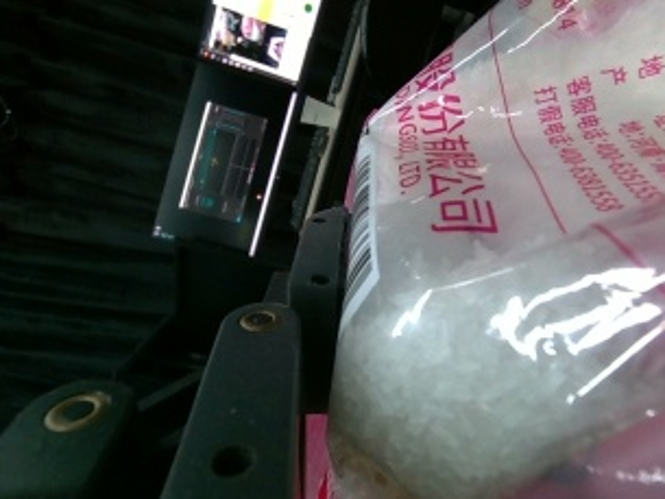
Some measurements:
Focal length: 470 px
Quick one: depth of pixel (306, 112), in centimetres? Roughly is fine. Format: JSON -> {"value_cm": 147}
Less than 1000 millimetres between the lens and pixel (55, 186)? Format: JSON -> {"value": false}
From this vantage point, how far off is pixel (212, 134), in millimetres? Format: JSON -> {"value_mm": 1761}
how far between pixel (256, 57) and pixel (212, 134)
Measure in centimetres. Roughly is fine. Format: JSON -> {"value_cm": 32}
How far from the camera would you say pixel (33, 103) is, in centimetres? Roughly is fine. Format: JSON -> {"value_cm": 230}
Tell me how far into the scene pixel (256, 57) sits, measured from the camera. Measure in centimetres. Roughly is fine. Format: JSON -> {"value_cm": 173}
